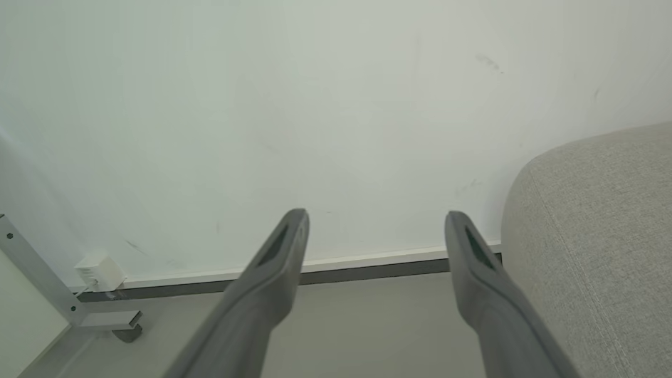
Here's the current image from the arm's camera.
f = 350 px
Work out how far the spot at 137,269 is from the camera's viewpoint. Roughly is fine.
It's about 101 centimeters away.

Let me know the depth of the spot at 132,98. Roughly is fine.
It's 73 centimeters away.

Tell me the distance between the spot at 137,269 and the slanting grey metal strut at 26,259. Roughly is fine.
About 24 centimeters.

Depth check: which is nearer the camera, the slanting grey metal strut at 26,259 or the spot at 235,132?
The spot at 235,132 is the nearer one.

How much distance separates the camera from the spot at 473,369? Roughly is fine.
55 centimeters, roughly.

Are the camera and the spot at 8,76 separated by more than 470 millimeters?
yes

